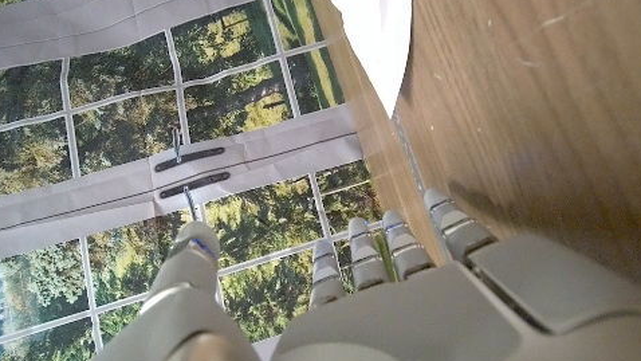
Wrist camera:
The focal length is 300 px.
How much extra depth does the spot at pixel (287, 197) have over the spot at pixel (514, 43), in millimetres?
417 millimeters.

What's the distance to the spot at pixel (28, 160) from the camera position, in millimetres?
543 millimeters.

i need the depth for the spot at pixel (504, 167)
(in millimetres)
130 millimeters.

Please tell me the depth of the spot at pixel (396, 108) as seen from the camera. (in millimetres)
262 millimeters.

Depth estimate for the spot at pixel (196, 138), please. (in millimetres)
548 millimeters.

